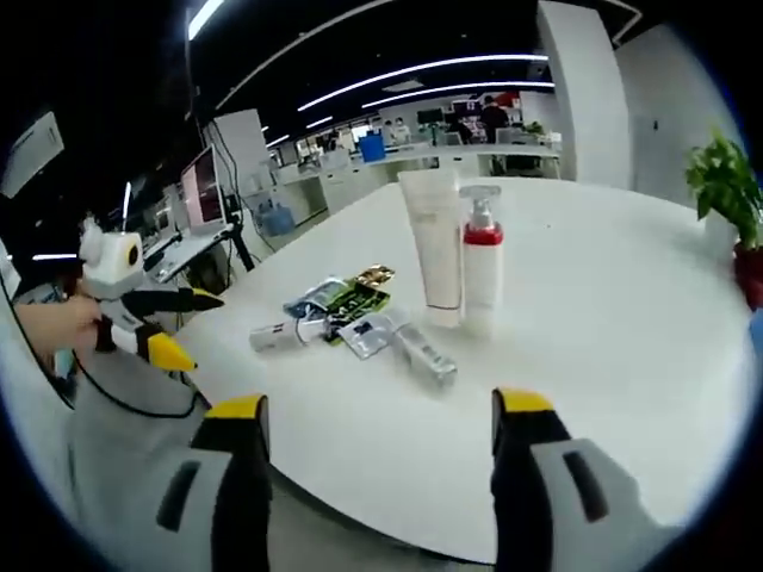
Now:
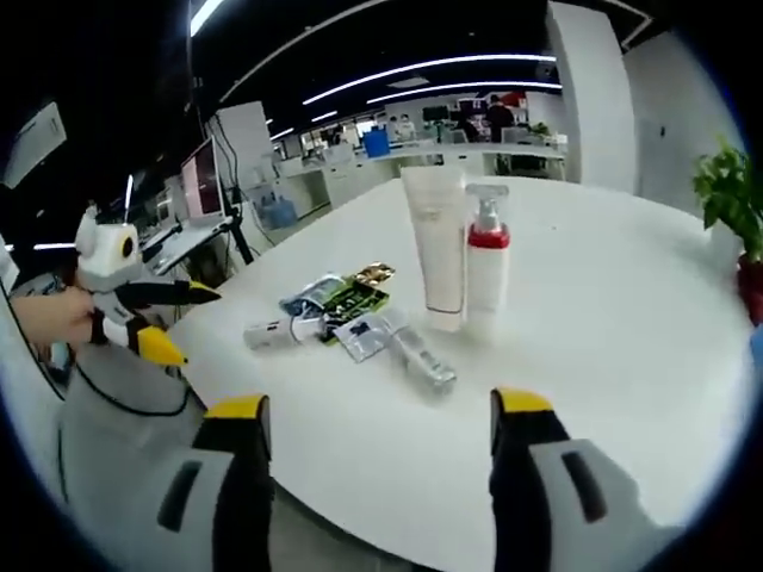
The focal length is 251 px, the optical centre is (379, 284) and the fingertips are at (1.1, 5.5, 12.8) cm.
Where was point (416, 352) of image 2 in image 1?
[417, 347]
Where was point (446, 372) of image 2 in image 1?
[447, 364]
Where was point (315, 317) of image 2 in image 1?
[319, 319]
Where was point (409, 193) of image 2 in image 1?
[407, 198]
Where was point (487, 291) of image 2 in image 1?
[483, 288]
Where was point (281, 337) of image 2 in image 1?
[287, 339]
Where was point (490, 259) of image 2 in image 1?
[484, 256]
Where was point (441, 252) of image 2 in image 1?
[439, 252]
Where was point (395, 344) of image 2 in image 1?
[397, 342]
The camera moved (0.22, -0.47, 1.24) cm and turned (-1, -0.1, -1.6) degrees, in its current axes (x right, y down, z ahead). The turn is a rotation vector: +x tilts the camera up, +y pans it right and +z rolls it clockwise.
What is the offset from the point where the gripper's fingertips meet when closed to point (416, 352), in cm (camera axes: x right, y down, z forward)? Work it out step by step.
In image 1: (417, 347)
Lens distortion: small
Without the rotation = (417, 347) rotated by (1, 0.1, 1.6) degrees = (416, 343)
Disparity in y = 343 - 352 = -9 px, too small to triangulate
Estimated depth ≈ 23.3 cm
Right of the camera ≈ 3.5 cm
Down from the camera ≈ 6.5 cm
From the fingertips = (right, down, depth) - fingertips = (3.5, 6.5, 23.3) - (1.1, 5.5, 12.8) = (2.4, 1.0, 10.5) cm
Between the fingers? no
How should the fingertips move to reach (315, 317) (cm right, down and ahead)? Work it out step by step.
In image 1: (319, 319)
Lens distortion: small
Without the rotation = (319, 319) rotated by (1, 0.1, 1.6) degrees = (319, 313)
Disparity in x = 319 - 315 = 4 px, too small to triangulate
Estimated depth ≈ 31.9 cm
Right of the camera ≈ -8.4 cm
Down from the camera ≈ 4.3 cm
From the fingertips = (right, down, depth) - fingertips = (-8.4, 4.3, 31.9) - (1.1, 5.5, 12.8) = (-9.5, -1.2, 19.1) cm
Between the fingers? no
